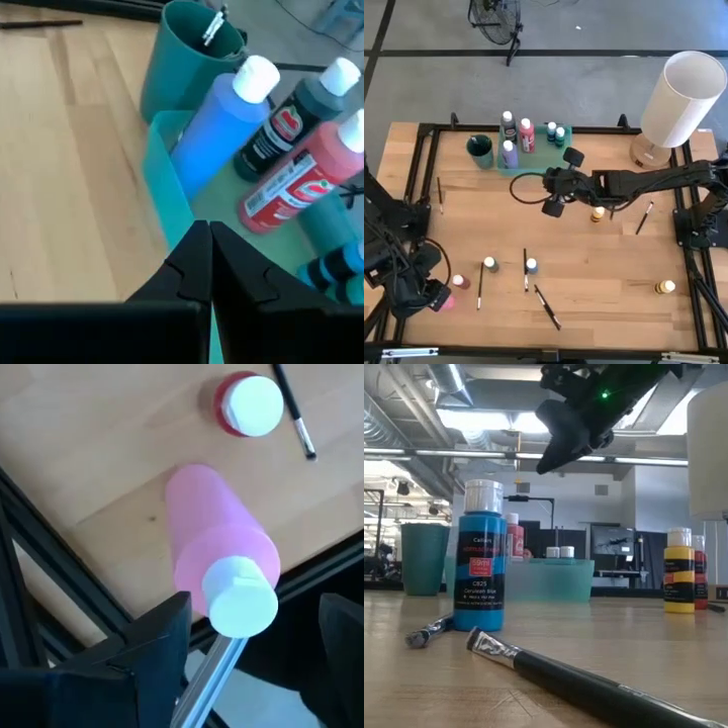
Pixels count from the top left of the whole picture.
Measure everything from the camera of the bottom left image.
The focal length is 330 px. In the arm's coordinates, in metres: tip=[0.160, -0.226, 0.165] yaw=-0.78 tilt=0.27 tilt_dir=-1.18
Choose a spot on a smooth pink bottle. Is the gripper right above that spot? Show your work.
Smooth pink bottle: at (214, 546)
Where the gripper would land: (249, 597)
Gap right in the image ≈ -0.006 m
Gap up in the image ≈ 0.006 m
Image right, in the arm's axes = (cos(yaw), sin(yaw)) = (cos(-0.78), sin(-0.78)) = (0.711, -0.703)
Image up, in the arm's axes = (-sin(yaw), cos(yaw)) = (0.703, 0.711)
Move = gap right · image right + gap up · image up = -0.006 · (0.711, -0.703) + 0.006 · (0.703, 0.711) = (0.000, 0.008) m
New position = tip + move = (0.160, -0.226) + (0.000, 0.008) = (0.160, -0.218) m
Distance to move = √(0.000² + 0.008²) = 0.008 m
Lined up (within 0.02 m)? 0.008 < 0.02, so yes
